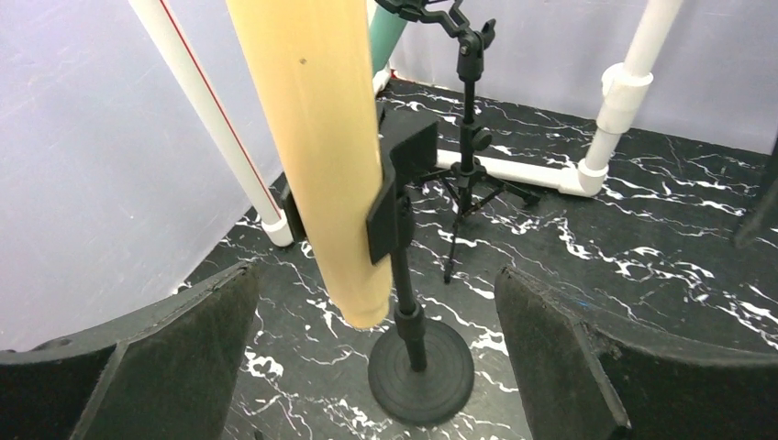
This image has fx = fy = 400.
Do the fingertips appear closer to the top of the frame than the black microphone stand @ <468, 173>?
no
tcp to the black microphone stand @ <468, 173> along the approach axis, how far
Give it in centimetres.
~25 centimetres
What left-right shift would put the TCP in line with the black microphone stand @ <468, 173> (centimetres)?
right: 10 centimetres
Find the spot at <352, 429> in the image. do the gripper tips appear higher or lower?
higher
